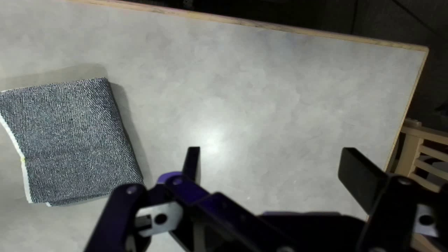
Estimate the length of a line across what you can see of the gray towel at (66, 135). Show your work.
Physical span: about 24.5 cm
Opposite edges: (48, 84), (88, 198)
Apparent span = sqrt((88 - 48)^2 + (198 - 84)^2) = 121 px
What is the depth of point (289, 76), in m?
0.549
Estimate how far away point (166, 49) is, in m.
0.493
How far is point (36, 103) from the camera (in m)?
0.455
